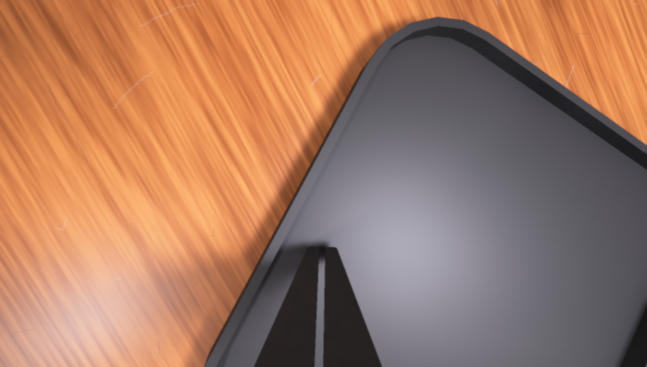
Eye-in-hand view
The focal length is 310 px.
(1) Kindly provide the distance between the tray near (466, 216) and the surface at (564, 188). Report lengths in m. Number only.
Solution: 0.060
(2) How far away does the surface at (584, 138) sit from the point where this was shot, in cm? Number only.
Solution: 16.7
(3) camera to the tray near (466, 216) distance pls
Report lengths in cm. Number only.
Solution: 15.5
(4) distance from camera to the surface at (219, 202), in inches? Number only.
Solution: 5.4
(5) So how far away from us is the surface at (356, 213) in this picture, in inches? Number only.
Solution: 5.7
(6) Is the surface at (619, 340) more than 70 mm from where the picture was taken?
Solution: yes
